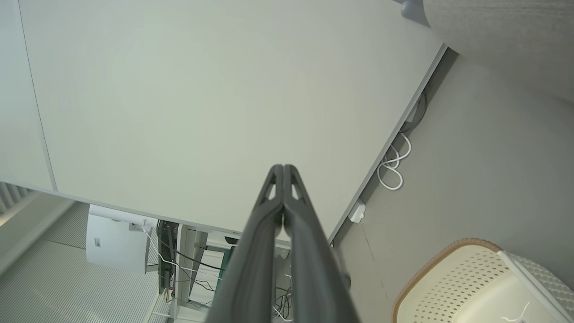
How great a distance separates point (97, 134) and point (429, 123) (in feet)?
3.58

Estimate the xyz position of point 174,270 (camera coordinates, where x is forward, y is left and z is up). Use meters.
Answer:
(1.149, 0.592, -0.586)

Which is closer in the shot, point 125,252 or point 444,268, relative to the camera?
point 444,268

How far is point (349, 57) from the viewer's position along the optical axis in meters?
0.62

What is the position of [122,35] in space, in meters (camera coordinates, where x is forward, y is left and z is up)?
(0.564, 0.437, 0.336)

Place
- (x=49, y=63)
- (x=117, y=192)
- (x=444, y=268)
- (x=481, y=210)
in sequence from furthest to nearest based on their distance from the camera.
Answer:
(x=117, y=192) > (x=49, y=63) > (x=481, y=210) > (x=444, y=268)

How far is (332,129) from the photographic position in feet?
2.40

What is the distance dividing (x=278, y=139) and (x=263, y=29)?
0.33m

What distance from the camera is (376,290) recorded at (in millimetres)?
744

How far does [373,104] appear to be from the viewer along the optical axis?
27.16 inches

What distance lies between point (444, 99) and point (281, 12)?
21.27 inches

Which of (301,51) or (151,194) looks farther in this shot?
(151,194)

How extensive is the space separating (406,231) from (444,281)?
0.27 metres

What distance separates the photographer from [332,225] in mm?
967

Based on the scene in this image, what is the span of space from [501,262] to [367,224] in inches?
20.87

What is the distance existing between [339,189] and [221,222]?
0.52 meters

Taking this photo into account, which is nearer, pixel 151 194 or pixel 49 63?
pixel 49 63

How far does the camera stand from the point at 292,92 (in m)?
0.66

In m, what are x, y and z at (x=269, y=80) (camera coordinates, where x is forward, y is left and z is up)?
(0.646, 0.048, 0.235)

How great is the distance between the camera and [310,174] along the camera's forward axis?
820 millimetres

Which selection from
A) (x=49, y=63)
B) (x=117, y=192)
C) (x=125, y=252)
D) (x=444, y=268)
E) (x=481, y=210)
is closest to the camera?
(x=444, y=268)

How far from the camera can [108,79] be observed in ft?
2.04

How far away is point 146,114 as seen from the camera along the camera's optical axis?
685mm
